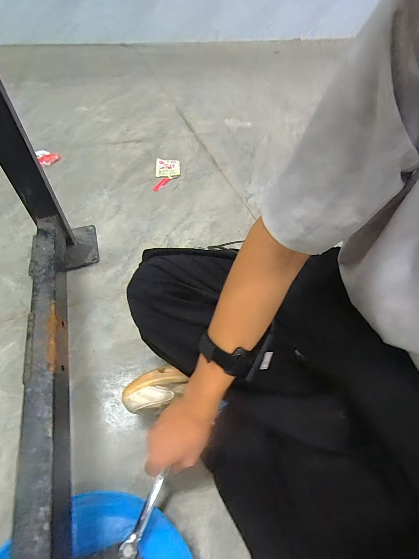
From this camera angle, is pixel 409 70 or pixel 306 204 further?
pixel 306 204

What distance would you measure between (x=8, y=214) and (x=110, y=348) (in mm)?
591

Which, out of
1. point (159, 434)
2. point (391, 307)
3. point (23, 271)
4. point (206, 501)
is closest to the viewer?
point (391, 307)

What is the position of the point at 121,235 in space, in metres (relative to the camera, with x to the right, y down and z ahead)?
(-0.254, -0.127, 0.753)

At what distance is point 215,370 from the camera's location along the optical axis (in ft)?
0.99

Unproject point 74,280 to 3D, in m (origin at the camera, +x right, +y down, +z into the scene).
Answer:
(-0.329, 0.001, 0.637)

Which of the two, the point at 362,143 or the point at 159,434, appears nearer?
the point at 362,143

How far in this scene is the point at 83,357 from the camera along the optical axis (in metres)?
0.52

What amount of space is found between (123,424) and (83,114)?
1465 mm

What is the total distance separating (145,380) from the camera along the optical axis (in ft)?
1.30

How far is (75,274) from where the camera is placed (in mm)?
646

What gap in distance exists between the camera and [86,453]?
406mm

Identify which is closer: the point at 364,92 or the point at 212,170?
the point at 364,92

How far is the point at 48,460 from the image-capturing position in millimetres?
310

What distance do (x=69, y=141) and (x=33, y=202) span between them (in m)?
0.66

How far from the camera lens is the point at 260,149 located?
111.4 centimetres

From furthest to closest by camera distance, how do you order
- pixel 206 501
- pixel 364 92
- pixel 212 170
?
pixel 212 170, pixel 206 501, pixel 364 92

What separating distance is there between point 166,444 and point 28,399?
0.20 meters

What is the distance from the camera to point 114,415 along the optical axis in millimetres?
455

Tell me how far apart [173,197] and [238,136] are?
57.0 centimetres

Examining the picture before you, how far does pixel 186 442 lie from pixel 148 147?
111.3 cm

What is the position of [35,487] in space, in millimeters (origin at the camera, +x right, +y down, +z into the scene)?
(-195, 234, 293)

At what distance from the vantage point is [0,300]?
0.60 m
